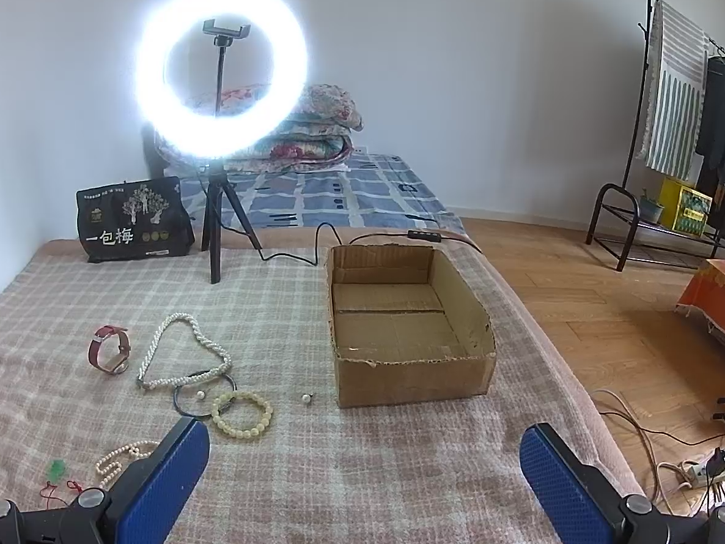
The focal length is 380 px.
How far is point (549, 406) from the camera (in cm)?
37.6
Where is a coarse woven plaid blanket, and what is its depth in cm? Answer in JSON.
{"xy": [359, 497], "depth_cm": 29.1}
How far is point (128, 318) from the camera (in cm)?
47.2
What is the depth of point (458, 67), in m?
1.505
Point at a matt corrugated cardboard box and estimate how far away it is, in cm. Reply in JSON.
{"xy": [408, 375], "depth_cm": 35.0}
